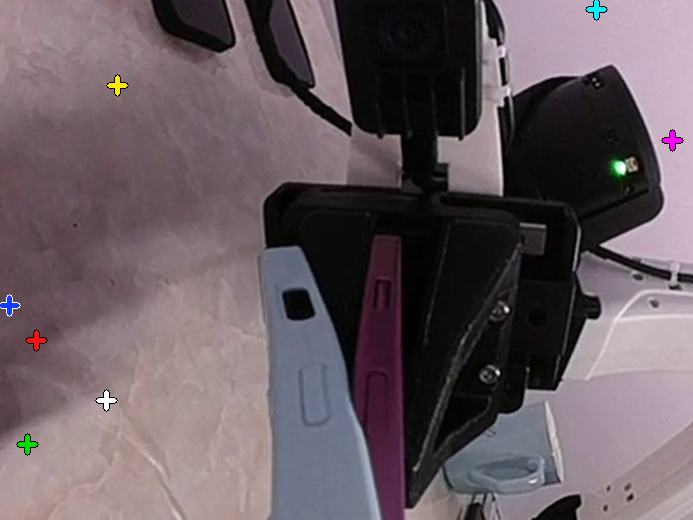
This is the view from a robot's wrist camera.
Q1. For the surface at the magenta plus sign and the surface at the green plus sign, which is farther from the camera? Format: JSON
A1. {"answer": "surface at the magenta plus sign"}

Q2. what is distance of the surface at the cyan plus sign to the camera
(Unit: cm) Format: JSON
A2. {"answer_cm": 66.4}

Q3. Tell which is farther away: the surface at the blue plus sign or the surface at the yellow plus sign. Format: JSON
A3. {"answer": "surface at the yellow plus sign"}

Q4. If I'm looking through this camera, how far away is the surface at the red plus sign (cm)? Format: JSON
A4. {"answer_cm": 19.1}

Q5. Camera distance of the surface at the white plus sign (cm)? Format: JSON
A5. {"answer_cm": 21.4}

